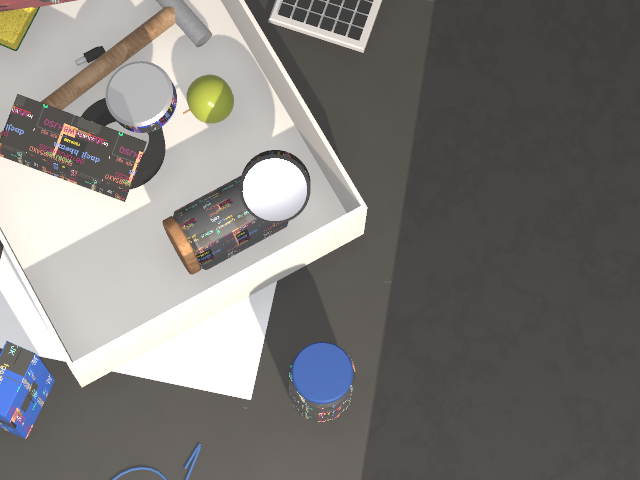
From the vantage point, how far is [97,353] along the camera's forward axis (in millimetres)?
2080

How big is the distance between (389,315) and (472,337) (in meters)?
0.15

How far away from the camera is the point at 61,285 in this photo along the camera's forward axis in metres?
2.22

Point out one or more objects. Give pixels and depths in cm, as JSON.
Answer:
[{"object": "can", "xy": [141, 97], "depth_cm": 219.4}]

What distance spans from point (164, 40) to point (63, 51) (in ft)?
0.43

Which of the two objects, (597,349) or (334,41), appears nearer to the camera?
(334,41)

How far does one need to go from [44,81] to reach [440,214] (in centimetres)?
106.5

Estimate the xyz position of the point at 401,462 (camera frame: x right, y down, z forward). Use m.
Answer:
(0.140, 0.382, 3.061)

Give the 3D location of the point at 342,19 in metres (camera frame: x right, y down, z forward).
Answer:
(0.029, -0.285, 2.304)

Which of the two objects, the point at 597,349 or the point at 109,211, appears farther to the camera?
the point at 597,349

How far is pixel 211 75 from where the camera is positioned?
2245mm

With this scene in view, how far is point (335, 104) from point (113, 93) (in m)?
0.29

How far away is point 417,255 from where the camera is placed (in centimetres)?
315.7

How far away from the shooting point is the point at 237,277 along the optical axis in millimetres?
2107

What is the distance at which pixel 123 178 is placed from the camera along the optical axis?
211.4cm

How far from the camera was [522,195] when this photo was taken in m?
3.19

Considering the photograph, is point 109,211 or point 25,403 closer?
point 25,403

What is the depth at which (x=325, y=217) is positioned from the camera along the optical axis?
2.25 meters
